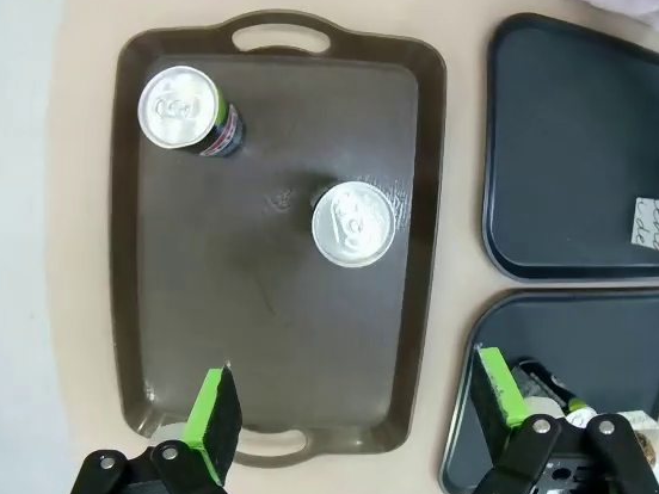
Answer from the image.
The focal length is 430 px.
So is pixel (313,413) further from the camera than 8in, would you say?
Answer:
yes
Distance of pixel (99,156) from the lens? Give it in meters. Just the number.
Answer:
0.361
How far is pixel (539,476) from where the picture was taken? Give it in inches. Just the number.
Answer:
2.9
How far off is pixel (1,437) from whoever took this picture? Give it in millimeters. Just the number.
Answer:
416
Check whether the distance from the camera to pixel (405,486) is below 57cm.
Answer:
yes
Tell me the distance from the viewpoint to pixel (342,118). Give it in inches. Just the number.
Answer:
14.4
